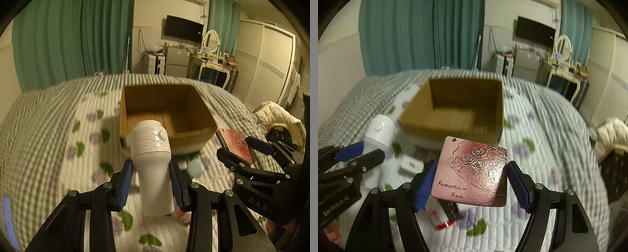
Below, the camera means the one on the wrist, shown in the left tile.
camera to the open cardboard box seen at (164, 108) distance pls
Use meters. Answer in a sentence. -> From the viewpoint of this photo, the open cardboard box seen at (164, 108) is 0.415 meters away.
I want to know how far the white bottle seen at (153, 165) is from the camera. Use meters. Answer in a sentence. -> The distance between the lens and the white bottle seen at (153, 165) is 0.108 meters.
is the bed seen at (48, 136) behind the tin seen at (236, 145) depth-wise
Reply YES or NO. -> YES.
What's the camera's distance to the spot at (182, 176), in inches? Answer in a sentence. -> From where the picture was taken, the spot at (182, 176) is about 3.5 inches away.
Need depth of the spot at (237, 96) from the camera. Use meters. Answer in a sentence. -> Looking through the camera, the spot at (237, 96) is about 2.017 meters away.
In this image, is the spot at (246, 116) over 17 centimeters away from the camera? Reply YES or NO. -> YES.
